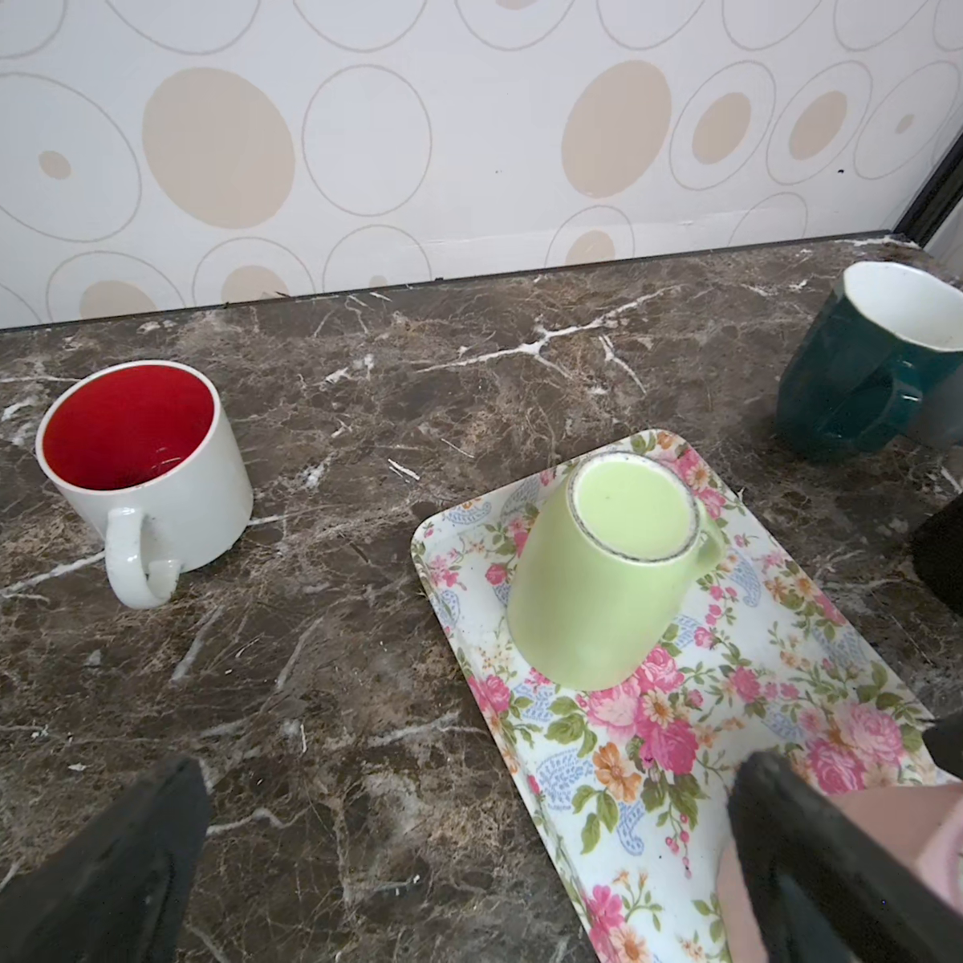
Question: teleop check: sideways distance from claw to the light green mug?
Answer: I'd say 6.5 cm right.

